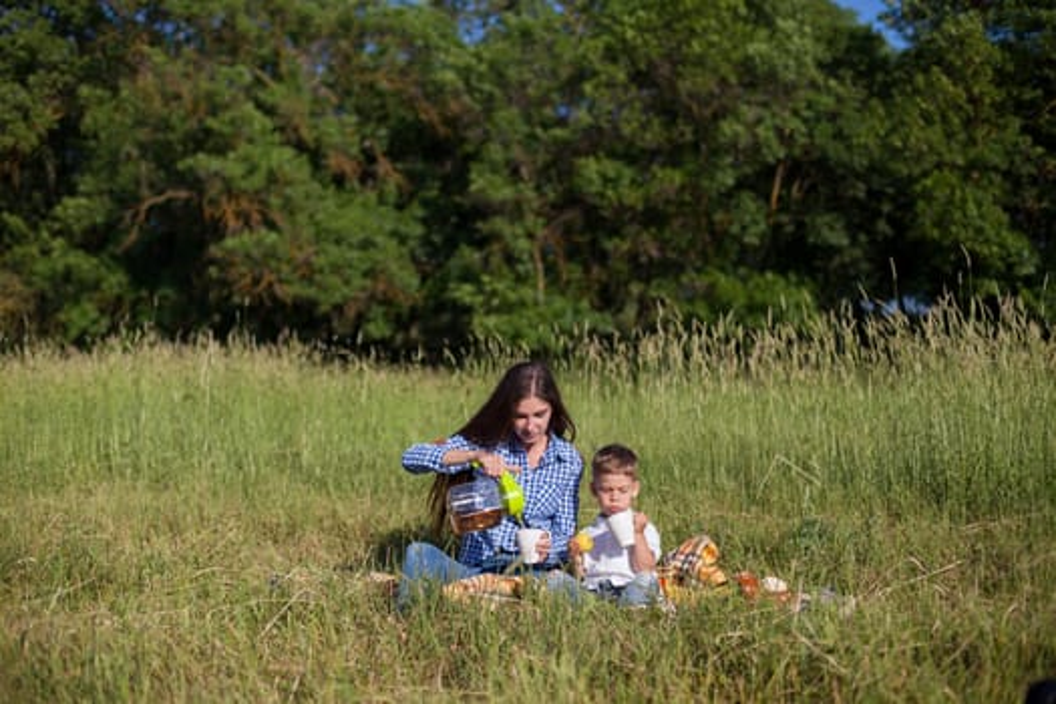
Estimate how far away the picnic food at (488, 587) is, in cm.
446.5
